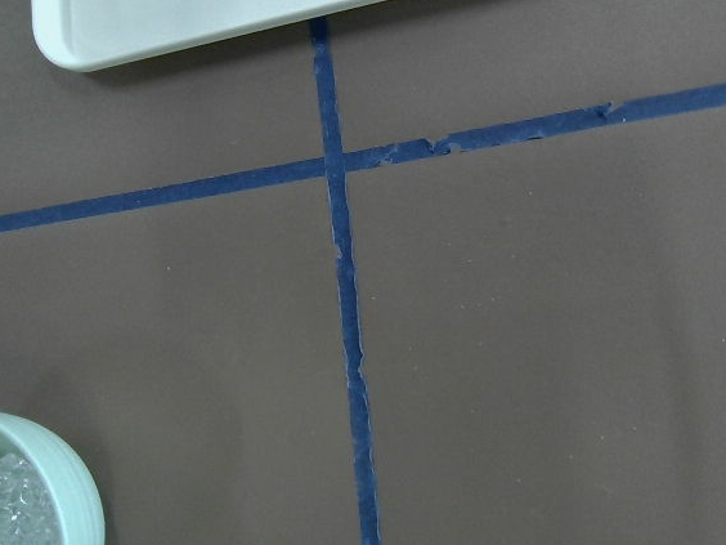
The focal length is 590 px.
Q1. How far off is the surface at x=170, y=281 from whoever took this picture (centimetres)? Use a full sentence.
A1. Seen from the camera, the surface at x=170, y=281 lies at a depth of 32.5 centimetres.

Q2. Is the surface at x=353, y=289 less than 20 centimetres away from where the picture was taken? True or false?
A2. false

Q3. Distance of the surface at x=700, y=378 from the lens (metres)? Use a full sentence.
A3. From where the picture was taken, the surface at x=700, y=378 is about 0.252 metres away.

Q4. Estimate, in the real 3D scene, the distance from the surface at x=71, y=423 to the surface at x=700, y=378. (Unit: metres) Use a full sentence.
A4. The vector from the surface at x=71, y=423 to the surface at x=700, y=378 has a length of 0.321 metres.

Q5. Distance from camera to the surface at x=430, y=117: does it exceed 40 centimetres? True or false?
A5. false

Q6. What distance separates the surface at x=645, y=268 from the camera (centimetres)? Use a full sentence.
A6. From the lens, the surface at x=645, y=268 is about 26.1 centimetres away.

